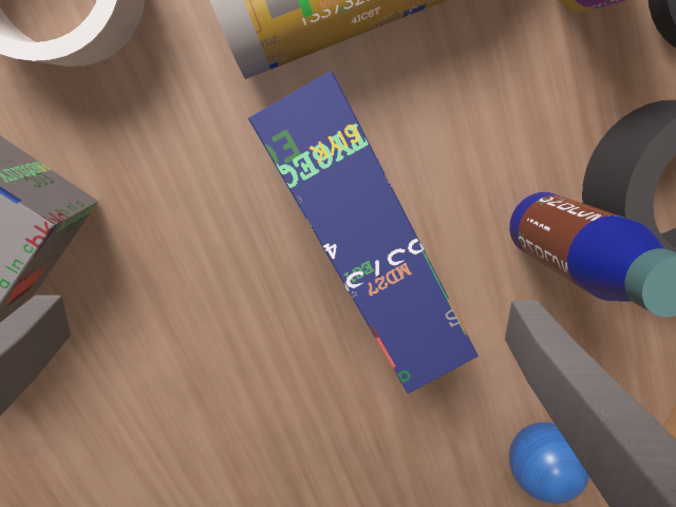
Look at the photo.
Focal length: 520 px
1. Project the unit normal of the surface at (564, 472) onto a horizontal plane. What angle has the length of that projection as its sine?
roughly 24°
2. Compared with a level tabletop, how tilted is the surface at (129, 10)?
roughly 90°
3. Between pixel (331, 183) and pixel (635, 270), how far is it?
roughly 15.2 centimetres
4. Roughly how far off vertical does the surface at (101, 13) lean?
roughly 90°
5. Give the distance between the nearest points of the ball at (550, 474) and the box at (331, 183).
roughly 11.2 centimetres
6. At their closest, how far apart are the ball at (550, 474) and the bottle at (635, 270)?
roughly 12.6 centimetres
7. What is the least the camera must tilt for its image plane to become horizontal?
roughly 17°
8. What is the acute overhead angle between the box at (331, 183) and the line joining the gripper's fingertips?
roughly 61°
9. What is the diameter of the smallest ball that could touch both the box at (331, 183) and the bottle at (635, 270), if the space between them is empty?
roughly 6.6 centimetres
